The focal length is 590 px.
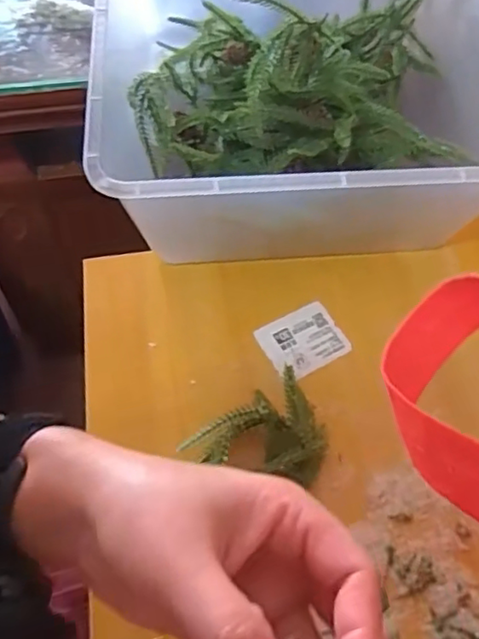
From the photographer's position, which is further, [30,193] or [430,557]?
[30,193]

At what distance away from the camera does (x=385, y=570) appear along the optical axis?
0.358 meters

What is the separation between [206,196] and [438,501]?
0.779 ft

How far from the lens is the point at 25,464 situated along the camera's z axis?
255 mm

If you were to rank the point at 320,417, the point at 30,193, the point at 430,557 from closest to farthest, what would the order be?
the point at 430,557, the point at 320,417, the point at 30,193

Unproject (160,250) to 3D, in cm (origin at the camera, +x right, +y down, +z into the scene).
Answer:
(-5.8, -5.5, 45.2)

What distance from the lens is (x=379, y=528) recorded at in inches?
14.53

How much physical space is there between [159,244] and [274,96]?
140 millimetres

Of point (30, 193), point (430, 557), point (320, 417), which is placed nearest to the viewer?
point (430, 557)

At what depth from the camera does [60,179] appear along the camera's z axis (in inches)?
26.84

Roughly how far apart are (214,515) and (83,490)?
2.01 inches

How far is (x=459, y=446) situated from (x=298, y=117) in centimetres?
30.4

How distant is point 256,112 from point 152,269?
149 mm

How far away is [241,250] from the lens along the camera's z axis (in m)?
0.451

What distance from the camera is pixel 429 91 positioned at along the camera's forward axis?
510 mm

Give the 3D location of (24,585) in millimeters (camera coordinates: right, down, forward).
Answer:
(-81, 99, 254)

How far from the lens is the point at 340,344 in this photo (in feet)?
1.432

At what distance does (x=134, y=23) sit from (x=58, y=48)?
0.262 feet

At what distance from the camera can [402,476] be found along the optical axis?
38.6 centimetres

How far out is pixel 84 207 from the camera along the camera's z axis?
71.8 cm

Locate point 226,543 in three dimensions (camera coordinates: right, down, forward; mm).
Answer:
(-3, 75, 219)
